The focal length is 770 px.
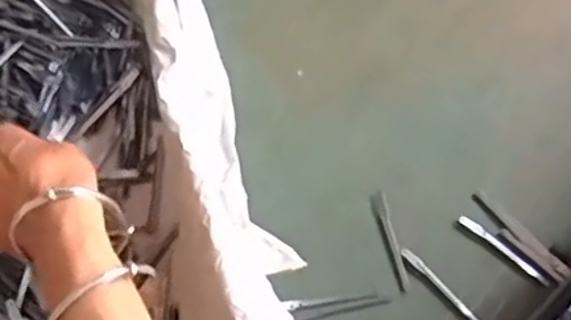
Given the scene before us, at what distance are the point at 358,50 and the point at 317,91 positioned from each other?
1.70 inches

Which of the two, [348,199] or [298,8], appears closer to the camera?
[348,199]

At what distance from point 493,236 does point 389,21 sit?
17.1 cm

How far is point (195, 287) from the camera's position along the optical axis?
49.0 cm

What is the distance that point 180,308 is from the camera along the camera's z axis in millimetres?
493

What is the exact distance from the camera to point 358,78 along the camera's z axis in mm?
539

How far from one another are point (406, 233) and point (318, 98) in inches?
4.47

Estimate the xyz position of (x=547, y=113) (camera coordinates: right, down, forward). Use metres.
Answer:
(0.175, -0.031, 0.506)

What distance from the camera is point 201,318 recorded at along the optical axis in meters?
0.487

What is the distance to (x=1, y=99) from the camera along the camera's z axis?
20.35 inches

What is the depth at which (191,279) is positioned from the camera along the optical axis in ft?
1.612

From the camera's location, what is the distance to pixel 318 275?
0.493m

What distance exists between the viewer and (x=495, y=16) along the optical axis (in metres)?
0.536

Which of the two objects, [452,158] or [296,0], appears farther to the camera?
[296,0]

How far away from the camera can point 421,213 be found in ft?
1.639

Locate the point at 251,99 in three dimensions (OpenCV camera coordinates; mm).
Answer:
(-24, -43, 544)

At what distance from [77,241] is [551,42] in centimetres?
34.2

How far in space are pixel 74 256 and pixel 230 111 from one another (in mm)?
183

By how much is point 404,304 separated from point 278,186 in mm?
113

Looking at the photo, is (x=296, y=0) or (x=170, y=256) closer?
(x=170, y=256)

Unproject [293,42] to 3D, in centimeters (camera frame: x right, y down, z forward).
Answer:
(0.6, -8.5, 55.8)
